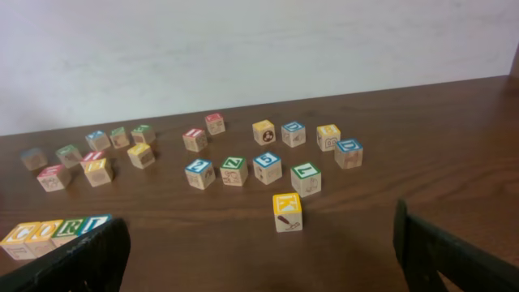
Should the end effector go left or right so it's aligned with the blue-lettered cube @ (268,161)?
The blue-lettered cube @ (268,161) is positioned to the gripper's right.
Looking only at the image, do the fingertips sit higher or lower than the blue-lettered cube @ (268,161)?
The fingertips are lower in the image.
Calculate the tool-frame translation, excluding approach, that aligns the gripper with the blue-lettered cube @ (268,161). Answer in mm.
The sideways and vertical offset from the gripper's axis to the blue-lettered cube @ (268,161) is 14 millimetres right and 103 millimetres down.
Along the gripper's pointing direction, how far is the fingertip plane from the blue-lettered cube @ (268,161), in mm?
Only counting the approach direction, the blue-lettered cube @ (268,161) is forward of the fingertip plane by 253 millimetres.
